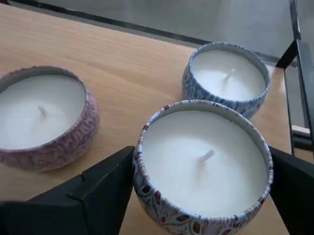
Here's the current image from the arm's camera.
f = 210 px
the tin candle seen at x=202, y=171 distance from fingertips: 2.1 centimetres
